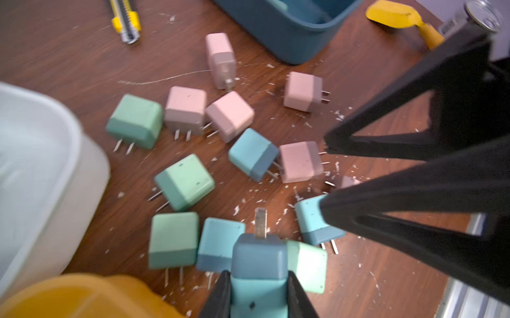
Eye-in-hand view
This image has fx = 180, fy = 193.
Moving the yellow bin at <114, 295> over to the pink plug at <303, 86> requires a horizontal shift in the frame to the right.
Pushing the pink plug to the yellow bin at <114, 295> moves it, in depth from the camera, closer
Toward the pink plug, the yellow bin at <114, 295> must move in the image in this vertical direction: up.
